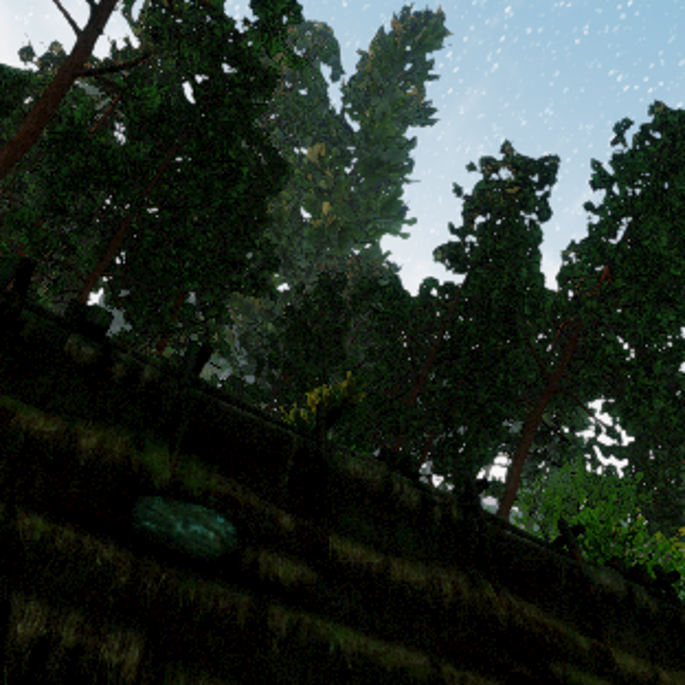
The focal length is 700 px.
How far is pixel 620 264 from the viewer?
4641 cm

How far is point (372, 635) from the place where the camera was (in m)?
6.44

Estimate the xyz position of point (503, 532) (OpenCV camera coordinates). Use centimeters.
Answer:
(207, 244, 875)

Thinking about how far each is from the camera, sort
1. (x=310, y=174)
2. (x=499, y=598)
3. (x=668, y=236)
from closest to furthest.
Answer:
(x=499, y=598) → (x=668, y=236) → (x=310, y=174)

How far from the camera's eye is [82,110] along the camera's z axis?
4268 centimetres

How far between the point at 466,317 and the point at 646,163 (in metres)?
16.4

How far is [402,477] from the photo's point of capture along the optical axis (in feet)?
27.3

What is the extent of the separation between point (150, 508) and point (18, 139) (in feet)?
124

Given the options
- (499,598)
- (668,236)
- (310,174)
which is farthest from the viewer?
(310,174)

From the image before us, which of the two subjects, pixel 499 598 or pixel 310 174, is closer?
pixel 499 598

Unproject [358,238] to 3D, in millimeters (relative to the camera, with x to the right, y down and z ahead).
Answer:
(2052, -11523, 80044)

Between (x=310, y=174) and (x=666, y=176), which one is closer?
(x=666, y=176)

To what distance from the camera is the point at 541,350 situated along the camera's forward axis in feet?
173

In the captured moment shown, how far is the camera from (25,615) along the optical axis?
485cm

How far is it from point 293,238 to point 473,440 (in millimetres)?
41327

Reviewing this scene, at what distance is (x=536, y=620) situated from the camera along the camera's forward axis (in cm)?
790

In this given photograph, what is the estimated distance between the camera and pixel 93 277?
120 ft

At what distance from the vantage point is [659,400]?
42259 mm

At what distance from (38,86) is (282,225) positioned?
29.7 m

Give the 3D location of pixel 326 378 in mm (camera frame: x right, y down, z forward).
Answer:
(-1030, 2645, 48709)

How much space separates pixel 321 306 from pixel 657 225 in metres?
22.5

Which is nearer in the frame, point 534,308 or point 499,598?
point 499,598

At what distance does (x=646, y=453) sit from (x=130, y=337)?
40476 mm
